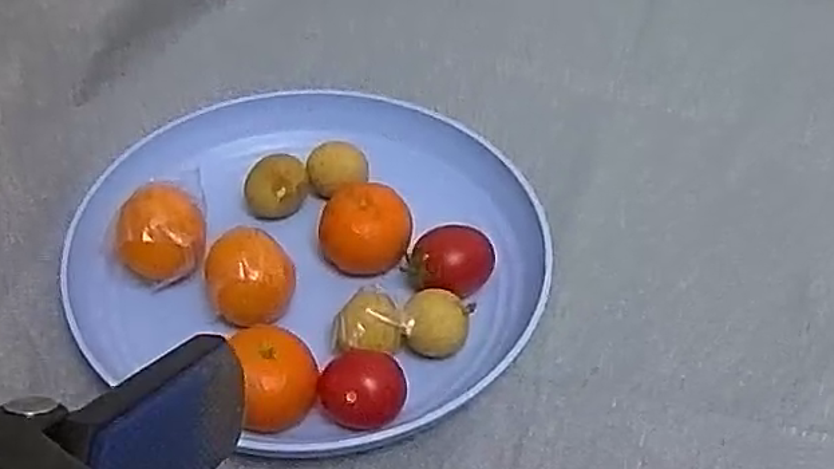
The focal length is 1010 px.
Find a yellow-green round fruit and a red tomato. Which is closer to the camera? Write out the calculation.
Yellow-green round fruit: pixel (273, 190), depth ≈ 41.7 cm
Red tomato: pixel (362, 385), depth ≈ 33.6 cm
Comparison: 33.6 < 41.7
Closer: red tomato
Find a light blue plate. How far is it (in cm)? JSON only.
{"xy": [451, 178], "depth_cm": 44.6}
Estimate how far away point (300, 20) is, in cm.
55.2
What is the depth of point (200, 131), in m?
0.44
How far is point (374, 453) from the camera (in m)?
0.34
